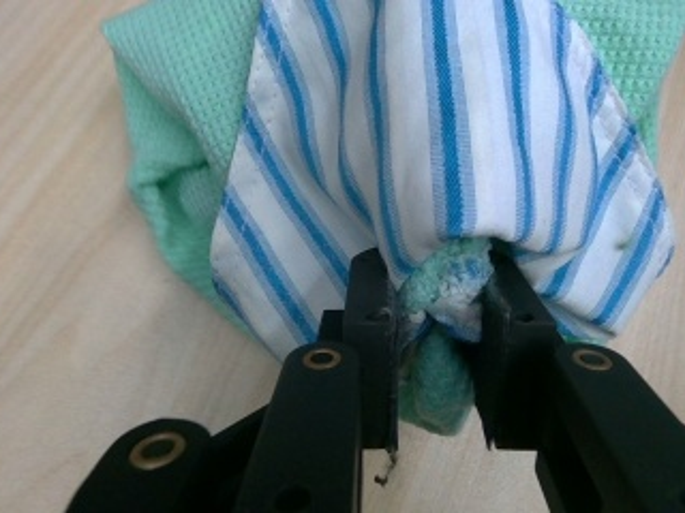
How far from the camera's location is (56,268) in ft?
0.492

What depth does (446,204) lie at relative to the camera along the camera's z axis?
0.249 feet

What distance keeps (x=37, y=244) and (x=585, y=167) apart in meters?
0.155

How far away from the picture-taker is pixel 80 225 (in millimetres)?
153

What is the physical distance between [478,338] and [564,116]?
43 millimetres

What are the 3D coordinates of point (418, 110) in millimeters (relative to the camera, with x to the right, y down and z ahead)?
(13, -25, 78)

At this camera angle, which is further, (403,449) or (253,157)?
(403,449)

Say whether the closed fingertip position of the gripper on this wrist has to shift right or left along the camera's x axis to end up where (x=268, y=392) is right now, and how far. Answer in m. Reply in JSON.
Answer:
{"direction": "left", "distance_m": 0.042}

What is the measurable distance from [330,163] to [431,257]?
3.0cm

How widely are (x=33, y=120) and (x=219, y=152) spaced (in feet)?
0.296

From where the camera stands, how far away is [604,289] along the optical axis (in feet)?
0.302

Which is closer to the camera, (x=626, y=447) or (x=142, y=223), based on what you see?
(x=626, y=447)

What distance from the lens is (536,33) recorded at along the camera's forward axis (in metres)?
0.080

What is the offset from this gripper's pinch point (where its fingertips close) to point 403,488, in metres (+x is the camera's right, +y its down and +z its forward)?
(-0.003, 0.061, 0.023)

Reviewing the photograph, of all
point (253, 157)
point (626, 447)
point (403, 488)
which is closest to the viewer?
point (626, 447)

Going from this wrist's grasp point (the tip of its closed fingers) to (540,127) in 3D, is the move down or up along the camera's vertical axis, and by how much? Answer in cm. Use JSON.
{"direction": "up", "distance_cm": 3.0}

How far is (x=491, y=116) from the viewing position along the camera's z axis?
0.077m

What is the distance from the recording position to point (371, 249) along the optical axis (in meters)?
0.104

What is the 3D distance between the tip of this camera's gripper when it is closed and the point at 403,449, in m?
0.057

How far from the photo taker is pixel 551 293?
9.2 centimetres

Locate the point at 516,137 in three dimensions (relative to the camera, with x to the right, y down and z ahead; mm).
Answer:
(30, -21, 78)

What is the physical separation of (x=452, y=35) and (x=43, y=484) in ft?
0.505

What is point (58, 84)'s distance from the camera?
0.165m

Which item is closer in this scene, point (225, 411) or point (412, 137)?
point (412, 137)

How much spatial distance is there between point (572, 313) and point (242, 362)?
0.311 feet

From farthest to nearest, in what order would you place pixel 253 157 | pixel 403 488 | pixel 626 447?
pixel 403 488 → pixel 253 157 → pixel 626 447

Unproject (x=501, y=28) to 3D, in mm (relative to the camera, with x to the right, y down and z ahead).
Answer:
(28, -40, 78)
